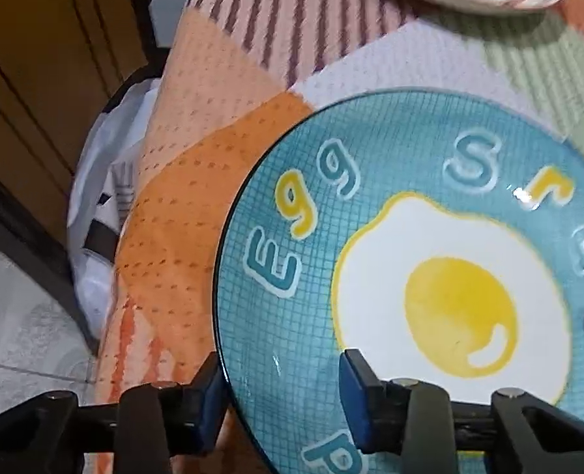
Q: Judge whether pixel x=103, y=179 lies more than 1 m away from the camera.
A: No
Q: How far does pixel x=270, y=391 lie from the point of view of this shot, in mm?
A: 152 mm
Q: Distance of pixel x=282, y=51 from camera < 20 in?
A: Yes
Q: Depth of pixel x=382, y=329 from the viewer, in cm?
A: 18.7 cm
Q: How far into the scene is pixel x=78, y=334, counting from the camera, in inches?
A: 35.2 in
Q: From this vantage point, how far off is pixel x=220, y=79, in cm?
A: 24.9 cm
